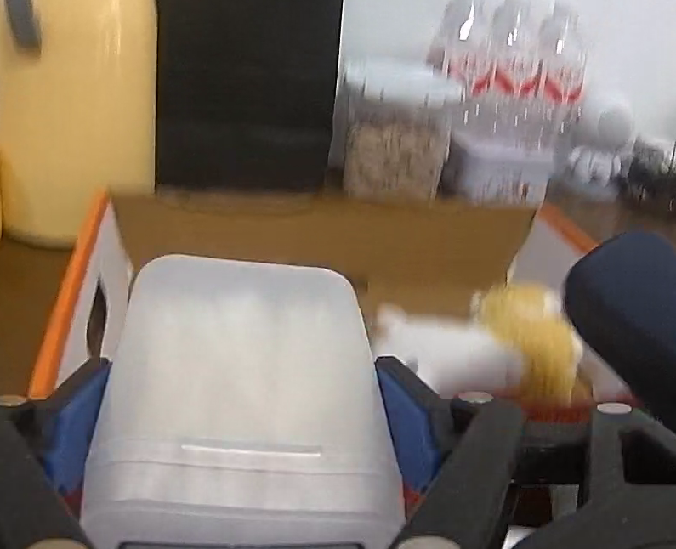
**the depth at point (576, 302)? Use cm. Number only.**
20.9

**Can you see the red cardboard carton?**
yes

**In terms of distance from the camera, does point (276, 8) exceed point (329, 516)?**
yes

**What's the distance from my viewpoint to the translucent white plastic box at (246, 376)? Use cm. Number only.**
13.0

